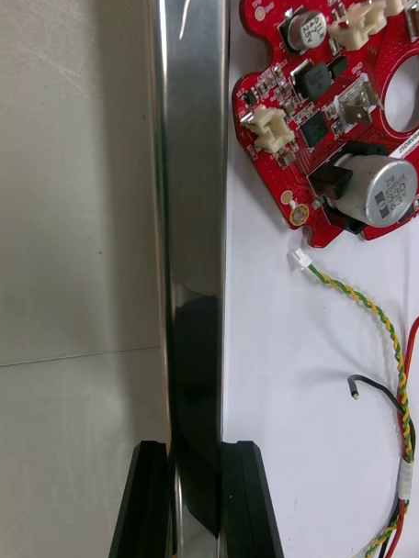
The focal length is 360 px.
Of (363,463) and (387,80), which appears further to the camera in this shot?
(363,463)

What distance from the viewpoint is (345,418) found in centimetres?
14.9

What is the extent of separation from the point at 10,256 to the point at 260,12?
0.268 ft

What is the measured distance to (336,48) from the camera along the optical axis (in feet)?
0.286

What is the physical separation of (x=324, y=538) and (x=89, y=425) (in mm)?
138

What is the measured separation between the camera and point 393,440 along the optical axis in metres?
0.165

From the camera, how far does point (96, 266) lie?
0.320 feet

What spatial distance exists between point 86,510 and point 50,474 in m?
0.022

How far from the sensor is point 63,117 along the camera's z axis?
0.082 metres

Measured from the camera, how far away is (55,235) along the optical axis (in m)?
0.091

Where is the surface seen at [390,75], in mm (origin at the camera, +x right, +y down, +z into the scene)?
(47, -53, 94)

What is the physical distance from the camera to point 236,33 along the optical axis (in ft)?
0.288

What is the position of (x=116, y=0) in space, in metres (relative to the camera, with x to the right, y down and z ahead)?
(-0.021, -0.062, 0.078)

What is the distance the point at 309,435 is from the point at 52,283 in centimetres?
11.5

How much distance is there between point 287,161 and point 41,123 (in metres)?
0.059

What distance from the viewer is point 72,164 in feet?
0.284

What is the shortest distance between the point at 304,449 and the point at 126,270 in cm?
10.6

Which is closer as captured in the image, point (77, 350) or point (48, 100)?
point (48, 100)

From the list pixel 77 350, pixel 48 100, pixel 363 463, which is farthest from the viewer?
pixel 363 463

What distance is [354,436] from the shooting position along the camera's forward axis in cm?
15.5

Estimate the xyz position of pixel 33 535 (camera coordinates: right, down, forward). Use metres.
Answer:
(-0.060, 0.088, 0.122)

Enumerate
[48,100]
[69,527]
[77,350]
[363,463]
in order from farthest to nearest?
[363,463]
[69,527]
[77,350]
[48,100]
